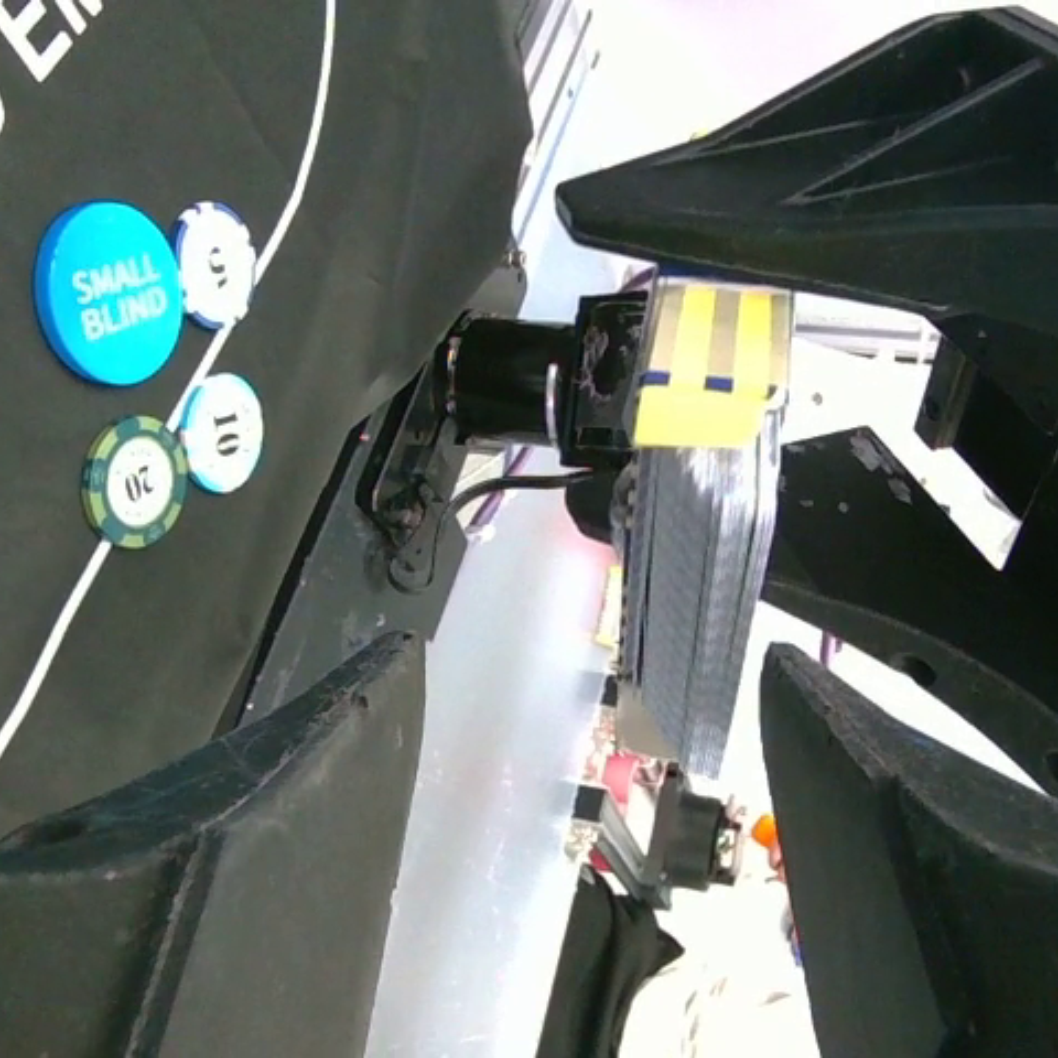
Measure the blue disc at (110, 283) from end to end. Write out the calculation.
True size: about 5.1 cm
Opposite edges: (110, 201), (110, 386)
Size in pixels = 386 - 201 = 185 px
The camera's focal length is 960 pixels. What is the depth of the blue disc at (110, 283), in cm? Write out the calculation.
Distance = focal length * true size / size in pixels = 960 * 5.1 / 185 = 26.5 cm
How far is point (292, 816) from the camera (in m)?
0.086
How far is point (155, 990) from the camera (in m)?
0.061
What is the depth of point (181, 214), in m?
0.293
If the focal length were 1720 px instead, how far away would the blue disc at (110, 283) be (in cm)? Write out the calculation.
Distance = focal length * true size / size in pixels = 1720 * 5.1 / 185 = 47.4 cm
